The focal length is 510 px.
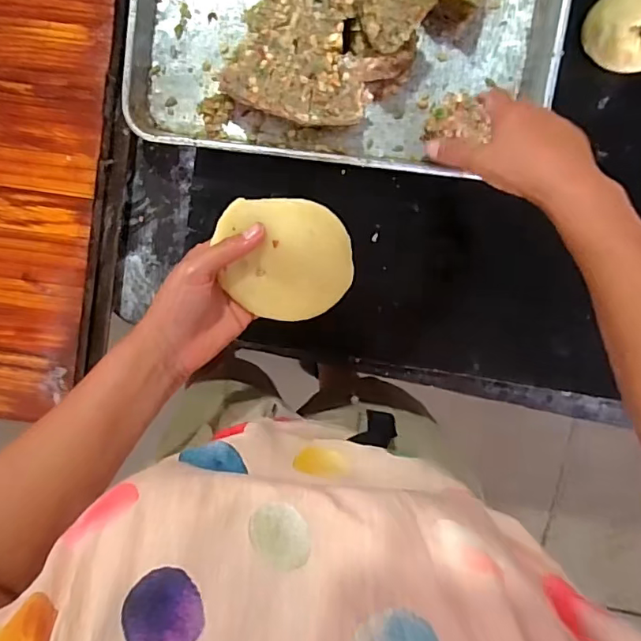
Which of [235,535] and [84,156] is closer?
[235,535]

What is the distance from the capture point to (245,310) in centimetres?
42.1

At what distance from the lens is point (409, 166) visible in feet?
1.622

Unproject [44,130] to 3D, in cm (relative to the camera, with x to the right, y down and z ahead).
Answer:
(-28.3, -19.5, 47.3)

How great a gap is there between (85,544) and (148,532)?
0.033 meters

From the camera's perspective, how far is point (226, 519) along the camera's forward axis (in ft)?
0.904

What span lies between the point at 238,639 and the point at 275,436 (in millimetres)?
186

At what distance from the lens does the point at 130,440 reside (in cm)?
36.8

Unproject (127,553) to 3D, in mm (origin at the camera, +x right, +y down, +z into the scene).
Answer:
(-93, 109, 245)

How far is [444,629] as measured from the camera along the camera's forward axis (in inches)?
9.48

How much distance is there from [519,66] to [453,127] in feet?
0.376

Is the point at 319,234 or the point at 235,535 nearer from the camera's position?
the point at 235,535

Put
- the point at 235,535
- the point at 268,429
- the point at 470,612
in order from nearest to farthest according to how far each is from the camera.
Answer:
the point at 470,612 → the point at 235,535 → the point at 268,429

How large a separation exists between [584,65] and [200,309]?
455 mm

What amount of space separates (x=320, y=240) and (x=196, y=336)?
0.118 m

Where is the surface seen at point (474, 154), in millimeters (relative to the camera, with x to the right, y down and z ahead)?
(122, -138, 428)

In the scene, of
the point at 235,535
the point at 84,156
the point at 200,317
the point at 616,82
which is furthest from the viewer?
the point at 616,82

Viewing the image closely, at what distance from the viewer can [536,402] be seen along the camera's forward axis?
0.640 m

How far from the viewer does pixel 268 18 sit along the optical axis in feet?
1.461

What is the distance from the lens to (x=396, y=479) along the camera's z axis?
393 millimetres

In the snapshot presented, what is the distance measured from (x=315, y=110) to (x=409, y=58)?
0.330 feet

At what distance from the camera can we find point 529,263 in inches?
23.92

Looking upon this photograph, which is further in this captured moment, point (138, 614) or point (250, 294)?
point (250, 294)
